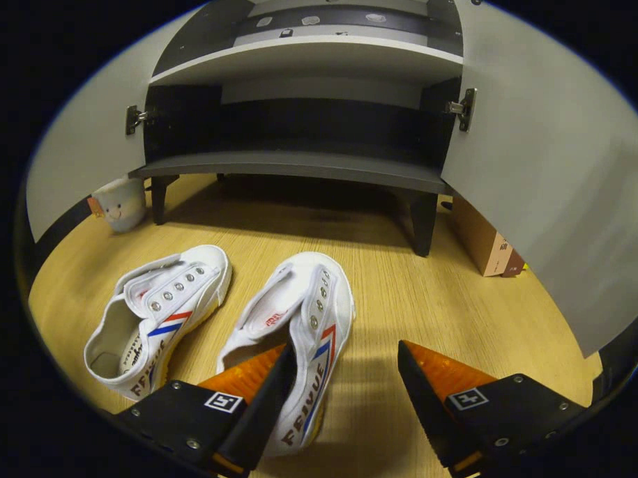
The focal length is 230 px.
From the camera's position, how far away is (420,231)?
298 mm

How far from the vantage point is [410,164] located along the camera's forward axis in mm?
282

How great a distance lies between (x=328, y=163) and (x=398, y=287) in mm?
191

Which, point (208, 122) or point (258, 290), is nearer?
point (258, 290)

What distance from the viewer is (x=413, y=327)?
205 millimetres

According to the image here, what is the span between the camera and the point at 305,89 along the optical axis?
396 mm

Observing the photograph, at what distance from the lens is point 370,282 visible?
26.3 centimetres

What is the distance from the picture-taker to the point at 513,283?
0.813ft

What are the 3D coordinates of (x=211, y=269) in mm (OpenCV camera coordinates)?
(-114, 35, 216)

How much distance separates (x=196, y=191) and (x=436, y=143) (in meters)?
0.528

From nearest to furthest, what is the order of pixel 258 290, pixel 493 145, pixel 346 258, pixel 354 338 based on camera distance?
pixel 493 145 < pixel 354 338 < pixel 258 290 < pixel 346 258

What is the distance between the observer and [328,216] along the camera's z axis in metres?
0.395

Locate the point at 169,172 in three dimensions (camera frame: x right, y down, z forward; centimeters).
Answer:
(-22.7, -11.2, 26.6)

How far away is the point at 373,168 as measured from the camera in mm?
247

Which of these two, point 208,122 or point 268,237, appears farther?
point 208,122

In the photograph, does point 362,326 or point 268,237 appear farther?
point 268,237

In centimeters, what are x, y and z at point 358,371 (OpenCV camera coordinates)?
(3.2, 13.5, 16.6)

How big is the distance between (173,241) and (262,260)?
6.69 inches

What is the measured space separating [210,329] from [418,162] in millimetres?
379

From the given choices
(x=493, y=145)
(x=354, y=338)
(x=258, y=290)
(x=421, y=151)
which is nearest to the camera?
(x=493, y=145)

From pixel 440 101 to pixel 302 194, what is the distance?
1.142ft

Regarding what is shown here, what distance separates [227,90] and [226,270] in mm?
499

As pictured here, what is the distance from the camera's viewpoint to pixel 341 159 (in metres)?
0.271
